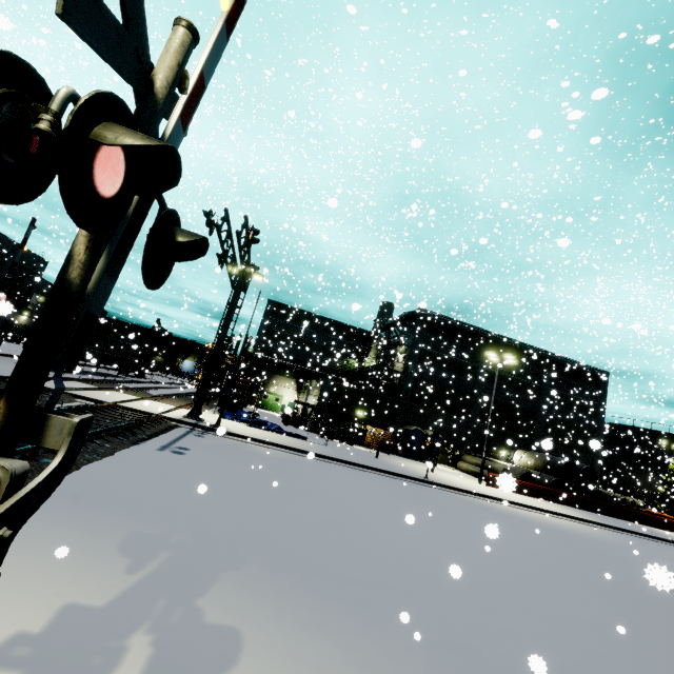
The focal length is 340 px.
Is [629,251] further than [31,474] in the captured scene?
Yes

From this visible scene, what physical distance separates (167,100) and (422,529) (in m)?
11.4

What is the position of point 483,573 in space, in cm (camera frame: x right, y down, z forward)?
(343, 553, 788)

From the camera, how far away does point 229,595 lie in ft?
14.8

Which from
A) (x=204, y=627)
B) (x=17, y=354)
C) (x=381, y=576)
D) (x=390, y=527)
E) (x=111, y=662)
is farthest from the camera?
(x=17, y=354)

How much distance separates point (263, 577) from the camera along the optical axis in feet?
17.0

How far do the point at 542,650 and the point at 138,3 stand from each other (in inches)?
356

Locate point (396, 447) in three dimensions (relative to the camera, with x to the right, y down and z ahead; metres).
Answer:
(5.79, 10.72, 32.81)

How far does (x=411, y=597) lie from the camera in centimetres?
580

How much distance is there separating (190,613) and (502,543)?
10536 mm

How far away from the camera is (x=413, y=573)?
6.81m

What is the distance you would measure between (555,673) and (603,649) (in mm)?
2007

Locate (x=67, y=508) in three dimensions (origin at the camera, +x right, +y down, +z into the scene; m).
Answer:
(-4.54, 2.89, 5.68)

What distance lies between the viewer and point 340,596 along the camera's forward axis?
525cm

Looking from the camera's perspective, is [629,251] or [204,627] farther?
[629,251]

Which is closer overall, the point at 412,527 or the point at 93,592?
the point at 93,592

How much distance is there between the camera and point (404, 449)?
31.7 metres

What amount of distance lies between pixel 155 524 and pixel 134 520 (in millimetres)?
354

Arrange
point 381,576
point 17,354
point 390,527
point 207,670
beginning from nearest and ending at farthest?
1. point 207,670
2. point 381,576
3. point 390,527
4. point 17,354

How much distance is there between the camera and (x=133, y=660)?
3160mm

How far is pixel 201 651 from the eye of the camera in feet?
11.4

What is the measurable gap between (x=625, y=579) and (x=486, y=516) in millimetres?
4819

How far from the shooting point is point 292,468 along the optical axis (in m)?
13.8
